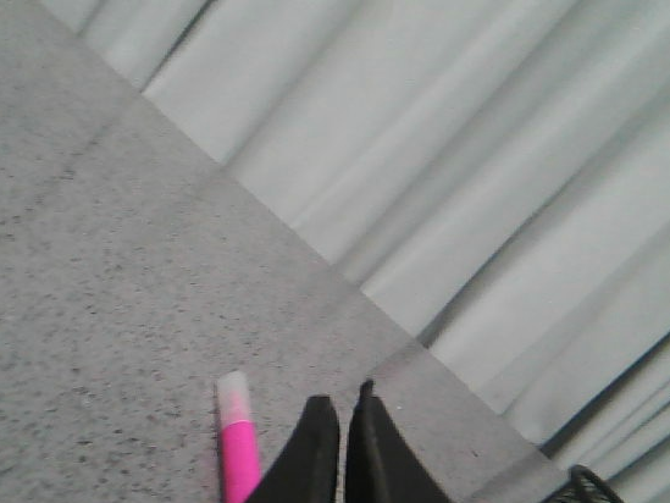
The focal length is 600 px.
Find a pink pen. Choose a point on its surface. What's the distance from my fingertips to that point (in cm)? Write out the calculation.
Where the fingertips would meet: pixel (345, 439), depth: about 11.6 cm
Pink pen: pixel (237, 436), depth: about 28.0 cm
Forward = object depth - fingertip depth = 28.0 - 11.6 = 16.4 cm
Right of the fingertips: about -5.1 cm
Down from the fingertips: about 4.5 cm
Distance = sqrt(forward^2 + right^2 + down^2) = sqrt(16.4^2 + (-5.1)^2 + 4.5^2) = 17.8 cm
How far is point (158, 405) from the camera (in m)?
0.27
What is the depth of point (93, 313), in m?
0.29
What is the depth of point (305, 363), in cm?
42.3
